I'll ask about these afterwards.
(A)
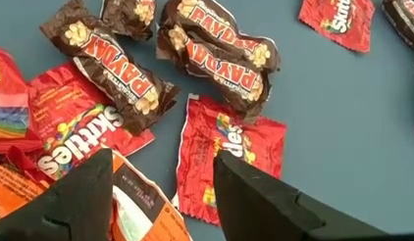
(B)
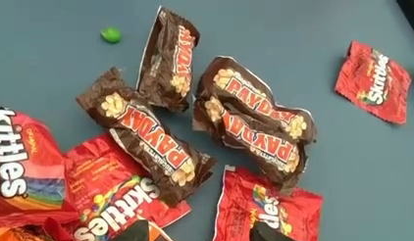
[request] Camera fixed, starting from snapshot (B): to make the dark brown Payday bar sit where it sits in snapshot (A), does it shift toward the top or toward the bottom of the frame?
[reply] toward the top
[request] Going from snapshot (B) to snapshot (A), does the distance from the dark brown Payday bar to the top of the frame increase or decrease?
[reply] decrease
